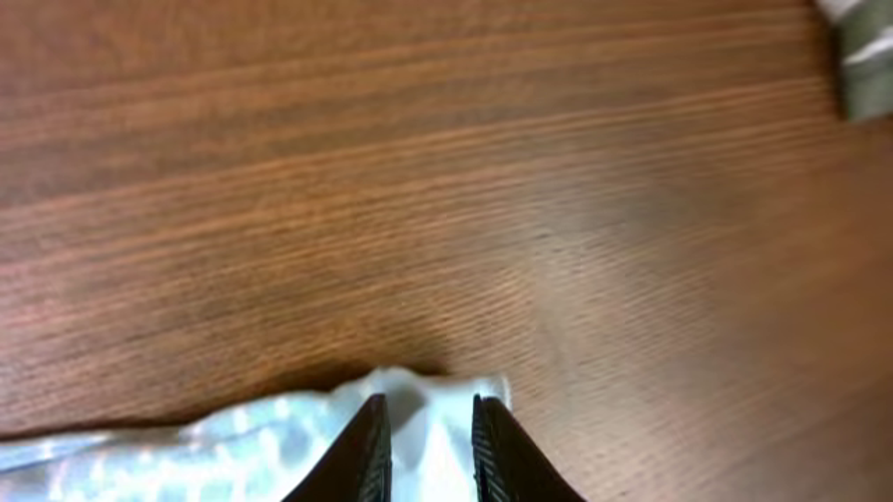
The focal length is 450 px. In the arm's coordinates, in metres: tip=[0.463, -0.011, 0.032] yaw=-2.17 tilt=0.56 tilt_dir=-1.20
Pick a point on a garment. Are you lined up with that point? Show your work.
Garment: pixel (240, 455)
Going straight down, the gripper lands at: (398, 372)
Offset right in the picture ≈ -0.042 m
Offset up in the picture ≈ -0.018 m
Picture right, in the arm's axes = (cos(yaw), sin(yaw)) = (cos(-2.17), sin(-2.17)) = (-0.564, -0.826)
Picture up, in the arm's axes = (-sin(yaw), cos(yaw)) = (0.826, -0.564)
Move = offset right * picture right + offset up * picture up = -0.042 * (-0.564, -0.826) + (-0.018) * (0.826, -0.564) = (0.009, 0.045) m
Target = tip + move = (0.463, -0.011) + (0.009, 0.045) = (0.472, 0.034) m
Length of the move = sqrt(0.009^2 + 0.045^2) = 0.046 m
Lined up (within 0.02 m)? 0.046 >= 0.02, so no
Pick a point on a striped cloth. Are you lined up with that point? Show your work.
Striped cloth: pixel (869, 98)
Going straight down, the gripper lands at: (398, 372)
Offset right in the picture ≈ 0.190 m
Offset up in the picture ≈ 0.098 m
Picture right, in the arm's axes = (cos(yaw), sin(yaw)) = (cos(-2.17), sin(-2.17)) = (-0.564, -0.826)
Picture up, in the arm's axes = (-sin(yaw), cos(yaw)) = (0.826, -0.564)
Move = offset right * picture right + offset up * picture up = 0.190 * (-0.564, -0.826) + 0.098 * (0.826, -0.564) = (-0.026, -0.212) m
Target = tip + move = (0.463, -0.011) + (-0.026, -0.212) = (0.437, -0.223) m
Length of the move = sqrt((-0.026)^2 + (-0.212)^2) = 0.214 m
Lined up (within 0.02 m)? 0.214 >= 0.02, so no
